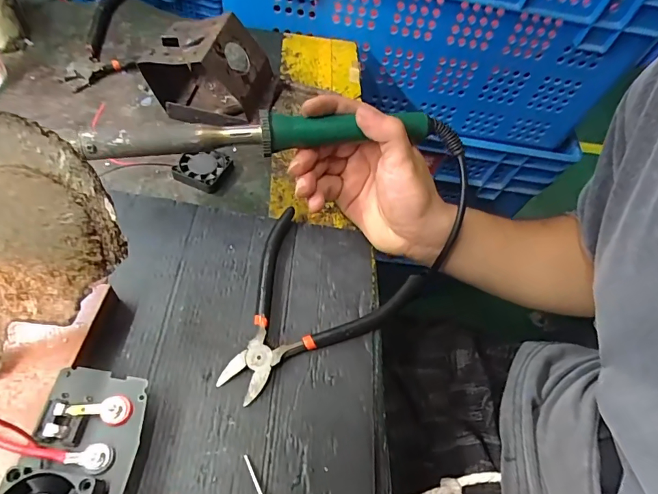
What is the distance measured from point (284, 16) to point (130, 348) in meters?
0.441

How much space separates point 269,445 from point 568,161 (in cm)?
65.4

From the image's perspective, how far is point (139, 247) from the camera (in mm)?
313

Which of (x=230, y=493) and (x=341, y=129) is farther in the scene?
(x=341, y=129)

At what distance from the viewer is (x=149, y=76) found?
0.373 meters

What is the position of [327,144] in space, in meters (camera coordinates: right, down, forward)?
(-0.001, -0.077, 0.316)

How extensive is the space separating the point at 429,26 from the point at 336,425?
0.478 metres

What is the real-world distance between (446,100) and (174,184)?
0.429 m

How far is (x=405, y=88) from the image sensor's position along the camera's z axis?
60.3cm

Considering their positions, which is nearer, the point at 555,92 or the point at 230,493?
the point at 230,493

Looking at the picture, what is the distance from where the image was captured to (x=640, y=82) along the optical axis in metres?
0.300

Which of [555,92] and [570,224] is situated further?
[555,92]

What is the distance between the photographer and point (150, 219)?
33.2 centimetres

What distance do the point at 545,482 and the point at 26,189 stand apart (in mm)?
373

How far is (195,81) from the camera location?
1.406 ft

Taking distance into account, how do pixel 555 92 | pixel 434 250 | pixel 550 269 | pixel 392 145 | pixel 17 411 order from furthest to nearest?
pixel 555 92, pixel 550 269, pixel 434 250, pixel 392 145, pixel 17 411

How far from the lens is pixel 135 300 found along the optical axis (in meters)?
0.296

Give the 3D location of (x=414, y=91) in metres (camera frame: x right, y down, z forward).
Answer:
(0.122, -0.224, 0.605)

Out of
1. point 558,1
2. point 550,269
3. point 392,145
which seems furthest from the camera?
point 558,1

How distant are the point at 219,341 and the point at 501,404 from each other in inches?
10.18

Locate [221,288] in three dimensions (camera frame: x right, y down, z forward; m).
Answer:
(-0.080, 0.031, 0.314)

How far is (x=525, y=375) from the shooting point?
1.276ft

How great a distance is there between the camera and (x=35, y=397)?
9.30 inches
